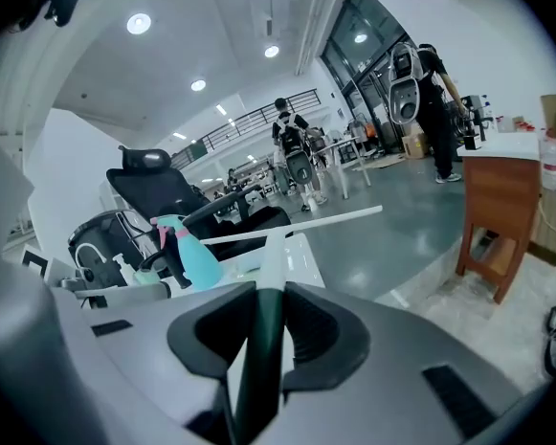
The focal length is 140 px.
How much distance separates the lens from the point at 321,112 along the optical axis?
4.941 m

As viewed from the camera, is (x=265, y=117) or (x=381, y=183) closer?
(x=381, y=183)

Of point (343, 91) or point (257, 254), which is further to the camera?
point (343, 91)

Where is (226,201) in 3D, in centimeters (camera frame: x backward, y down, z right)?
(-35.0, -5.3, -13.1)

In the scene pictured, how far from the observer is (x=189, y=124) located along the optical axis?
4957 millimetres

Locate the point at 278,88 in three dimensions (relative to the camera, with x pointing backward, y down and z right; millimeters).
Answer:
(-4590, -5506, 89)

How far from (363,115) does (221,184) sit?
19.910ft

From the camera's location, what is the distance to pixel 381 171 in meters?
2.360

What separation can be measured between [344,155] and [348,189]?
151.41 inches

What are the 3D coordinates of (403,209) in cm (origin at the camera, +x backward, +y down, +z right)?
(-109.6, -10.8, 115.4)

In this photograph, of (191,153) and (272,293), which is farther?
(191,153)

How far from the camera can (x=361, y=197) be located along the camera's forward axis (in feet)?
5.656

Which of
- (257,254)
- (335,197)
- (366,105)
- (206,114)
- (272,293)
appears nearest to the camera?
(272,293)

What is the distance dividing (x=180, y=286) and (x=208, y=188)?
6672 millimetres

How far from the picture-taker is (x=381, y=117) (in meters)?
3.075

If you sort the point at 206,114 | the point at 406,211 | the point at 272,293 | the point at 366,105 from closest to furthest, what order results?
the point at 272,293 → the point at 406,211 → the point at 366,105 → the point at 206,114

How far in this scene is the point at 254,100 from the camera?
479.7 cm

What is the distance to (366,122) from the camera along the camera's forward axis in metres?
3.597

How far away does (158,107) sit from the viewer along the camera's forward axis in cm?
362.2

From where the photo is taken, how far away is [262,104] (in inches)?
192.74

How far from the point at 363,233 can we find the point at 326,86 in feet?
19.474

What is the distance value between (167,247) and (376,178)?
9.158 ft

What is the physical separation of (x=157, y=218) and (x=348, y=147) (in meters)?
6.124
